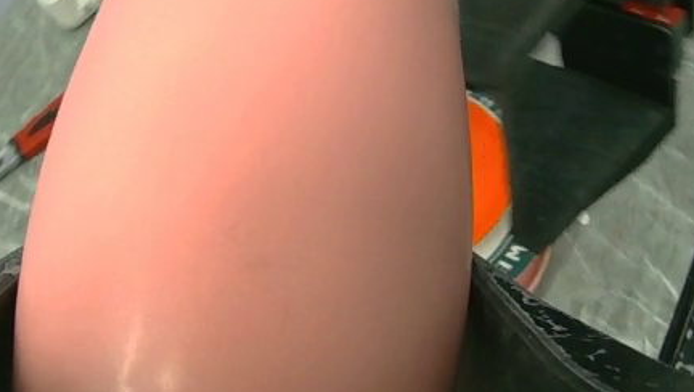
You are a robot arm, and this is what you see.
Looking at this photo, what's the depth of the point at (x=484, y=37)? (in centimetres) 18.9cm
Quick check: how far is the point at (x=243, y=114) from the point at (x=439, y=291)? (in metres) 0.040m
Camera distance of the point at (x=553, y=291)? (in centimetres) 48.1cm
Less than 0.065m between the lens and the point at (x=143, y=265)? No
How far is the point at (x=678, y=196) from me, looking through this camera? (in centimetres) 49.7cm
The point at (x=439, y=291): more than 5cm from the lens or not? Yes
